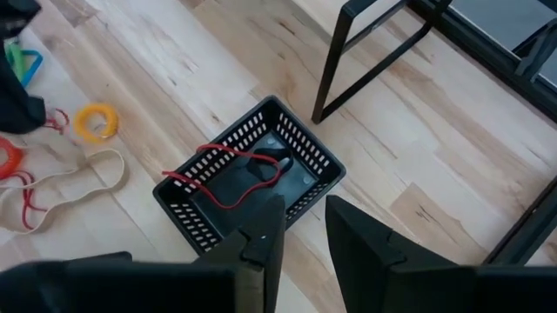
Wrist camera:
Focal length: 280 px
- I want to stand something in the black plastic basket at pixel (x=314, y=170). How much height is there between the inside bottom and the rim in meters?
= 0.052
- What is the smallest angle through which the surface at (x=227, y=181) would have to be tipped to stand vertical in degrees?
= 89
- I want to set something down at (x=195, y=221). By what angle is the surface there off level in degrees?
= 77
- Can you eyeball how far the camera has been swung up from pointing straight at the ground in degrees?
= 15
